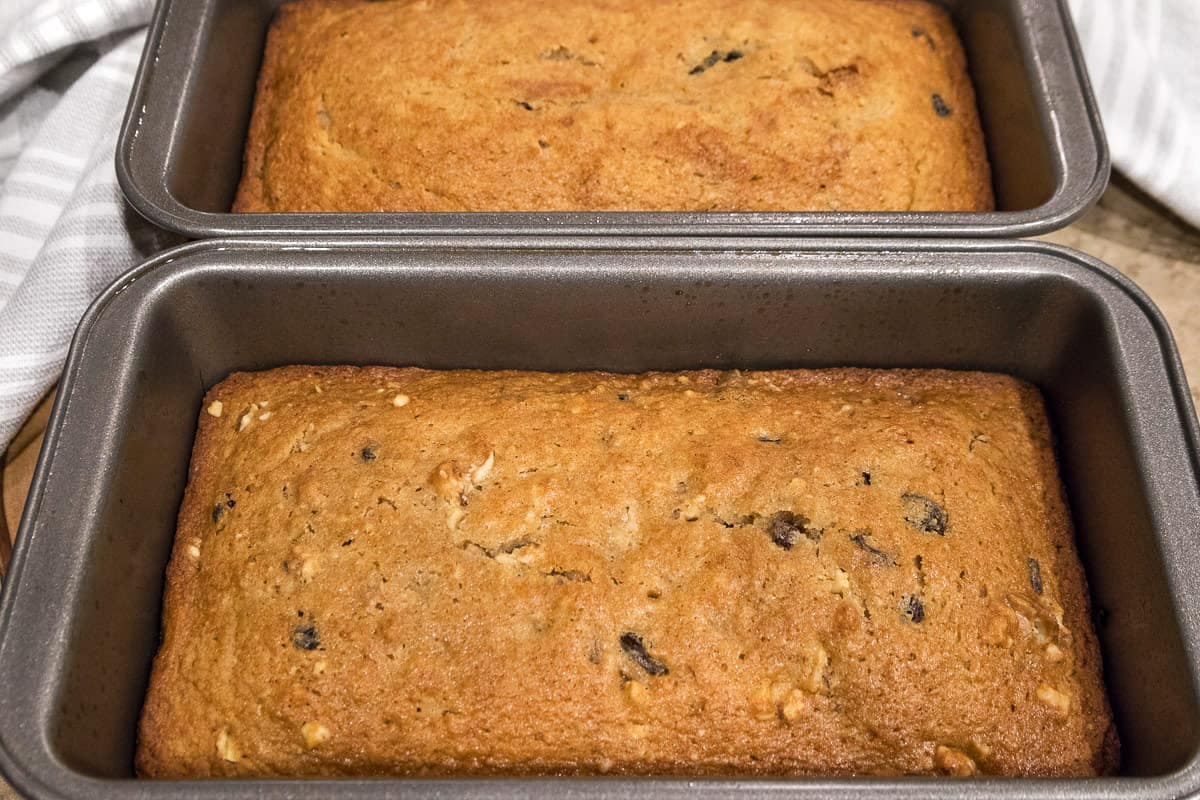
| true width of the baked loaf @ <626, 576> (millimeters) | 90 |
| est. length of the baked loaf @ <626, 576> (millimeters) | 210 |
| the baked loaf @ <626, 576> camera range (millimeters) | 327 |
